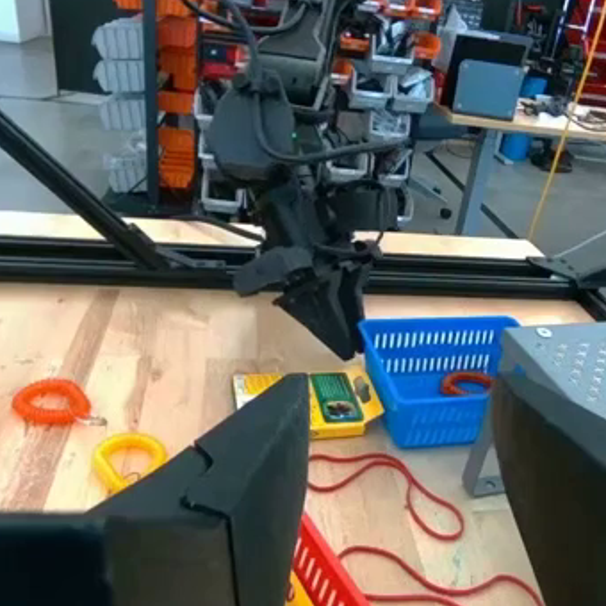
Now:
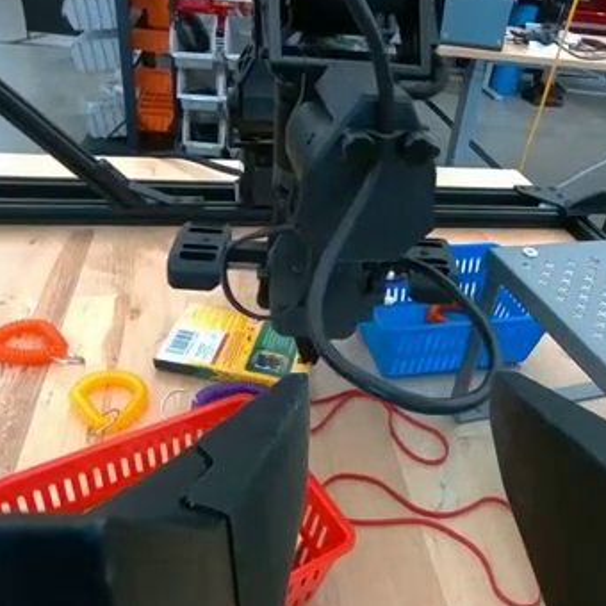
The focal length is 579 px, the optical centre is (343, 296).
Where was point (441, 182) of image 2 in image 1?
[453, 251]
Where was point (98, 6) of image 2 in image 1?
[128, 70]
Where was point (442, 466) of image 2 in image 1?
[457, 541]
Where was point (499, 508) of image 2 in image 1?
[514, 588]
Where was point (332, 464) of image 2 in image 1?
[347, 535]
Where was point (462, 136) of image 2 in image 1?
[473, 199]
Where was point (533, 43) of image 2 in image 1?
[543, 114]
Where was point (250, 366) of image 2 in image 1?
hidden
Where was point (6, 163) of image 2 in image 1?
[39, 223]
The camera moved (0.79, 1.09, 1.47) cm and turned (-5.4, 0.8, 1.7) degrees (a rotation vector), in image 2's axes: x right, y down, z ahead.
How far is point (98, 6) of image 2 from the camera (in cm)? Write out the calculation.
Match in image 1: (128, 70)
Lens distortion: small
Corrected for the turn = (128, 70) rotated by (5.4, -0.8, -1.7) degrees = (102, 10)
Disparity in x = 102 - 98 = 4 px, too small to triangulate
Depth by eye ~ 226.7 cm
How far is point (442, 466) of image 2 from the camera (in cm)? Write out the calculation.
Match in image 1: (457, 541)
Lens distortion: small
Corrected for the turn = (457, 541) rotated by (5.4, -0.8, -1.7) degrees = (451, 475)
Disparity in x = 451 - 442 = 9 px, too small to triangulate
Depth by eye ~ 37.7 cm
